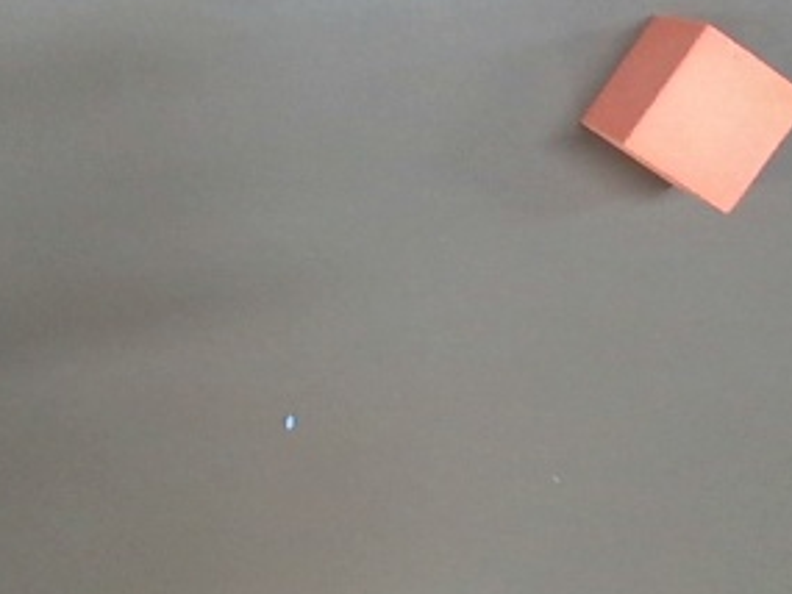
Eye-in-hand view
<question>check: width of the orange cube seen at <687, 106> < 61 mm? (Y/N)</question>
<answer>N</answer>
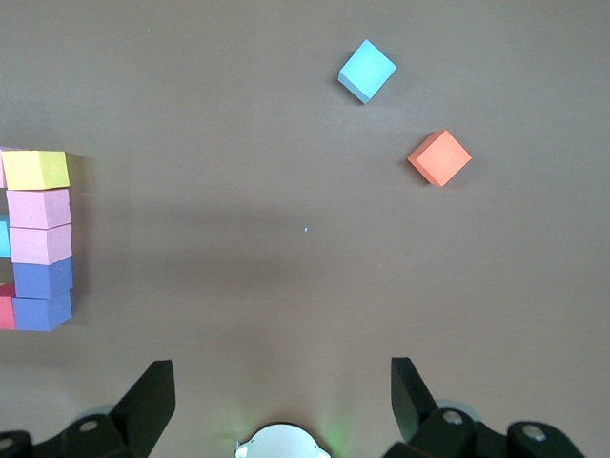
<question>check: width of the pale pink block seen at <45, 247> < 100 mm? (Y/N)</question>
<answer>Y</answer>
